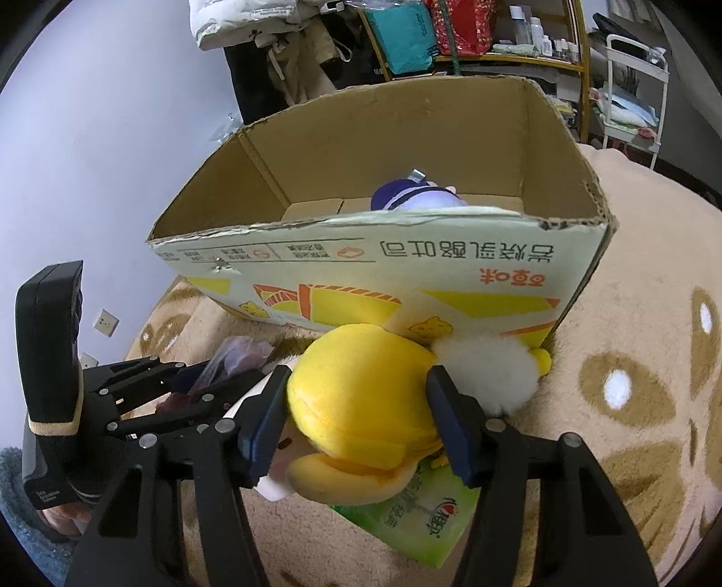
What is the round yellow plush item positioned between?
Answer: The two black gripper fingers
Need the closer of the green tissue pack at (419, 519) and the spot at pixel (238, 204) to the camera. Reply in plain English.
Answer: It's the green tissue pack at (419, 519).
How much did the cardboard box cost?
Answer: The photo can't tell me that.
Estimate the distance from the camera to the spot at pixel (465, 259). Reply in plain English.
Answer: The camera is 9 centimeters from the spot at pixel (465, 259).
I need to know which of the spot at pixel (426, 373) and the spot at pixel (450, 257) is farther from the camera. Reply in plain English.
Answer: The spot at pixel (426, 373) is the more distant one.
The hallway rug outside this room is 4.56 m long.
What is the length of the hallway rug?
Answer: 4.56 m
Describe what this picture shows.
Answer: A black gripper is around a yellow plush item in front of an open cardboard box on a tan patterned blanket, with more soft items nearby and shelves in the background.
